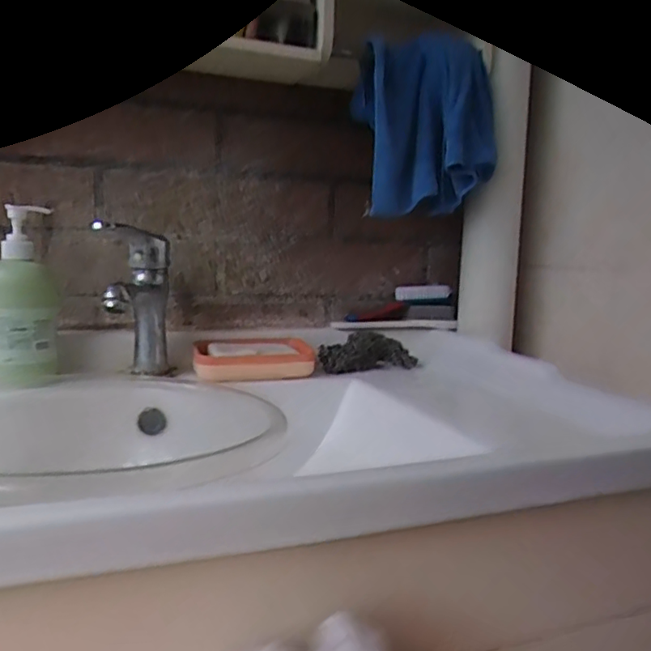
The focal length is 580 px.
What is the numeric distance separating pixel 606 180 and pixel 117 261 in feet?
1.970

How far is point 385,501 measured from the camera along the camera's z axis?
341mm

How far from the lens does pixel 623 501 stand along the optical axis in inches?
15.93

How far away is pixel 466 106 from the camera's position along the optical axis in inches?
28.47

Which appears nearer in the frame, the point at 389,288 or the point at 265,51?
the point at 265,51

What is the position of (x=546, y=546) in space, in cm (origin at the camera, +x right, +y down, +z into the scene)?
(15.1, 15.1, 39.7)

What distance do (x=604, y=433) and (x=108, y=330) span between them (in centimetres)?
55.5

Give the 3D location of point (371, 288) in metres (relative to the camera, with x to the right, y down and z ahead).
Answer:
(0.065, -0.052, 0.832)

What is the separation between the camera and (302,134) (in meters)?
0.761

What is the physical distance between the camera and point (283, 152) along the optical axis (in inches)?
30.08

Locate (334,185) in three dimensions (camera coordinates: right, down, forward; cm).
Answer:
(1.1, -18.9, 78.7)

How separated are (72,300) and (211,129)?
0.268 m

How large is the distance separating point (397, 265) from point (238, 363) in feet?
0.968

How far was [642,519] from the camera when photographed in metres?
0.419

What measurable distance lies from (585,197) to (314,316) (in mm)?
393

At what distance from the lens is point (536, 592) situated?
405mm

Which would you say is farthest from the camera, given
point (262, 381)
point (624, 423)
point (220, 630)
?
point (262, 381)

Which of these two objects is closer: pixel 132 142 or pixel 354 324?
pixel 132 142

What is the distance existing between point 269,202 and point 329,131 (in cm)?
12.2

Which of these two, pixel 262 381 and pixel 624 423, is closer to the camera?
pixel 624 423

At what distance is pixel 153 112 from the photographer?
2.294 feet

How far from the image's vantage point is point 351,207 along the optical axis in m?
0.795

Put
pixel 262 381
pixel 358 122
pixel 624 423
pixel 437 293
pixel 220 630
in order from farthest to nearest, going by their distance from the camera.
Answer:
pixel 437 293 > pixel 358 122 > pixel 262 381 > pixel 624 423 > pixel 220 630
